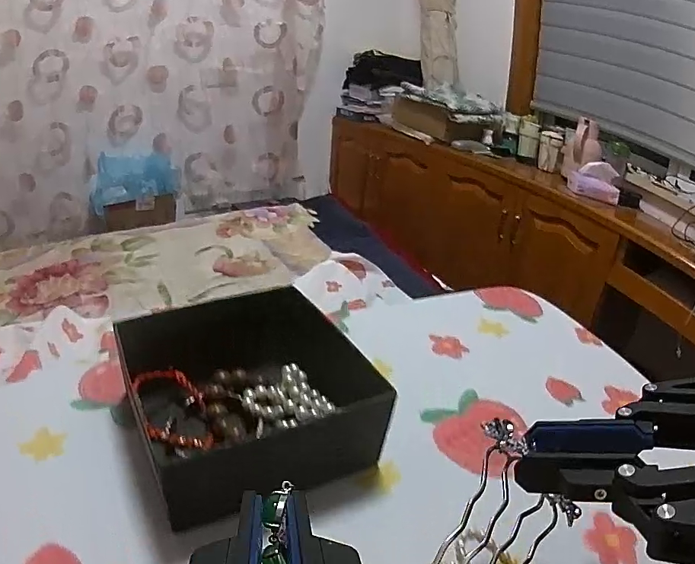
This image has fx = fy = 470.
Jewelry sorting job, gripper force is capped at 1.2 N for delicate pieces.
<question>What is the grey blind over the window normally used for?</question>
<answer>Blocking light and giving privacy</answer>
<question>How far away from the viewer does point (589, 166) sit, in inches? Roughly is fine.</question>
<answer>53 inches</answer>
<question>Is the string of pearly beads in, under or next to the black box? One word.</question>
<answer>In</answer>
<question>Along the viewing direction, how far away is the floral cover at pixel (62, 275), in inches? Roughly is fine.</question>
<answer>40 inches</answer>
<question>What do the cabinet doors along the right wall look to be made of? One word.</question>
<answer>Wood</answer>
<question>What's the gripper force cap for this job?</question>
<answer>1.2 N</answer>
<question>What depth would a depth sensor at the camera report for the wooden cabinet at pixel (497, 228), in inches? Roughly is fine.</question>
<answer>62 inches</answer>
